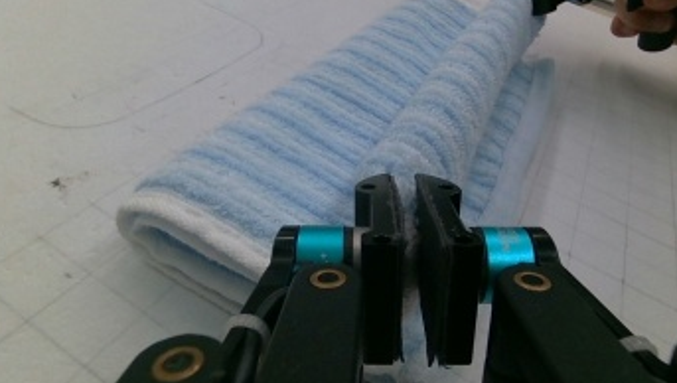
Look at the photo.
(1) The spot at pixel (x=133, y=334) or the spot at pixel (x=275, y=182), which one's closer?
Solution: spot at pixel (x=133, y=334)
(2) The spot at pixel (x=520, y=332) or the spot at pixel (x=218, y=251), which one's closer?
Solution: spot at pixel (x=520, y=332)
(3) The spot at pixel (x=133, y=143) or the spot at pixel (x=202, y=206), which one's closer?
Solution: spot at pixel (x=202, y=206)
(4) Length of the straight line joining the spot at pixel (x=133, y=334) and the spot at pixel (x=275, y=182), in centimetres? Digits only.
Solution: 6.4
